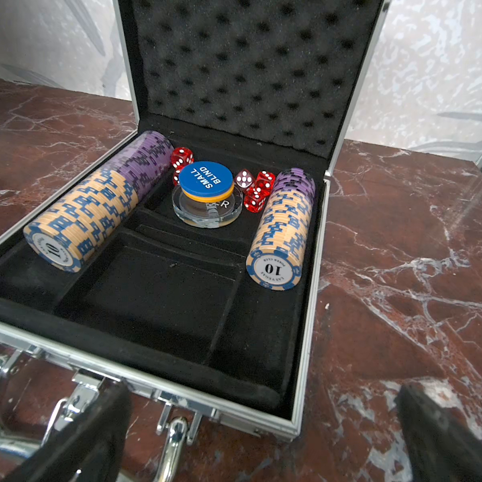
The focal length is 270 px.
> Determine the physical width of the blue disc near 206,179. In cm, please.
about 4.8cm
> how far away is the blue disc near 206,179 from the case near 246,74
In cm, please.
about 9.3cm
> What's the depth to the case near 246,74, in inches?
about 9.4in
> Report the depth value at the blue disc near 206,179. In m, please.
about 0.246m
